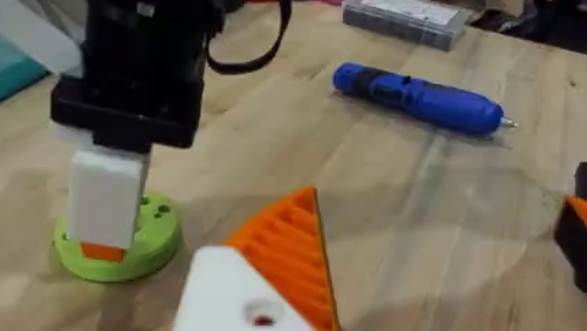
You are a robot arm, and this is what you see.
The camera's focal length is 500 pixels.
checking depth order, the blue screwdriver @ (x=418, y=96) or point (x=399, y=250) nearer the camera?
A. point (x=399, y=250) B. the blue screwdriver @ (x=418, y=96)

A. point (x=399, y=250)

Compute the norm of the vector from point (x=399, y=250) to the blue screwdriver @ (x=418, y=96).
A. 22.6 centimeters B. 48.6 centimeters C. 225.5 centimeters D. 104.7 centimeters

A. 22.6 centimeters

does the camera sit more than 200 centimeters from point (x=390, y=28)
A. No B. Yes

A. No

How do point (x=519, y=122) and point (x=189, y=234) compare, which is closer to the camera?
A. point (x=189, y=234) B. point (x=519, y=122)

A. point (x=189, y=234)

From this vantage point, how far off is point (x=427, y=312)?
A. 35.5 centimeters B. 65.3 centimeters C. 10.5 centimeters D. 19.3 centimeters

A. 35.5 centimeters

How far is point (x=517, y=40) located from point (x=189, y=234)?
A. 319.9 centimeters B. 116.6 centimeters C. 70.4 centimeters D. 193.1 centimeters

C. 70.4 centimeters

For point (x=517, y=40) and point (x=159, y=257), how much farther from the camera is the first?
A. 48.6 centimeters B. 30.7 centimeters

A. 48.6 centimeters

